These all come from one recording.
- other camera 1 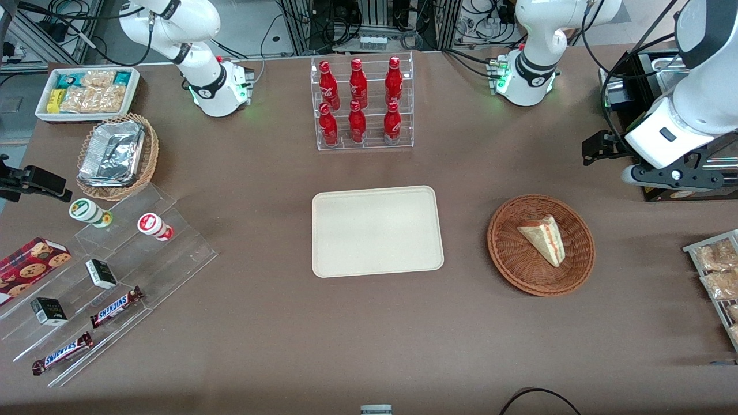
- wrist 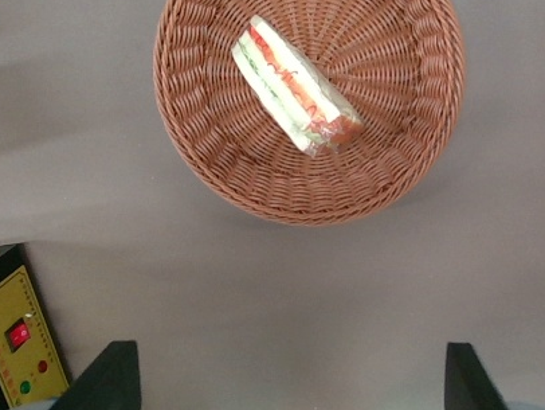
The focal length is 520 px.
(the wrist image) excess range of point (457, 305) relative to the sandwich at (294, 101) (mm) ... 163
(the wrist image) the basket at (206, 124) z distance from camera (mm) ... 543
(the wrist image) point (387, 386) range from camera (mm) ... 655
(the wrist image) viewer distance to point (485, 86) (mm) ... 517
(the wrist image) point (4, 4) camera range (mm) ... 548
